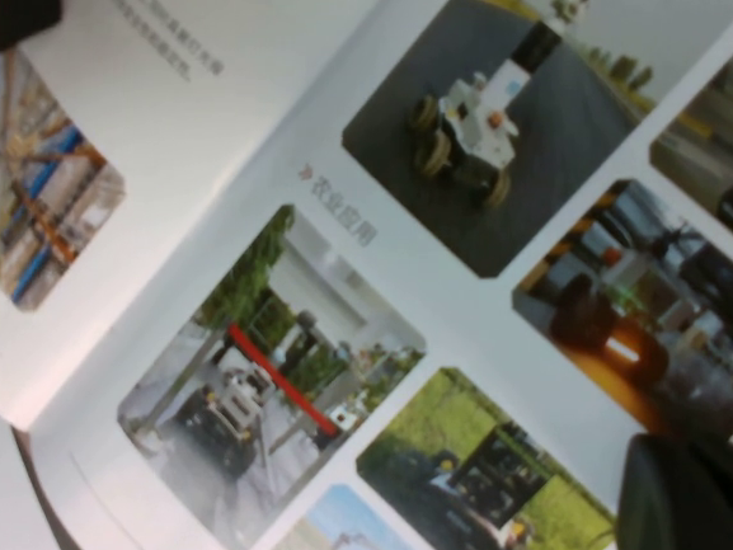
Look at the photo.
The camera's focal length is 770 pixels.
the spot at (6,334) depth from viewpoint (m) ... 0.185
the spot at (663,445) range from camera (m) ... 0.111
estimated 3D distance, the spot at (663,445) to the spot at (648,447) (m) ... 0.003
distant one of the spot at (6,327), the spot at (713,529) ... spot at (6,327)
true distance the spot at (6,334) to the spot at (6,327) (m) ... 0.002
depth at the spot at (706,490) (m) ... 0.097
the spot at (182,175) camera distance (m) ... 0.165
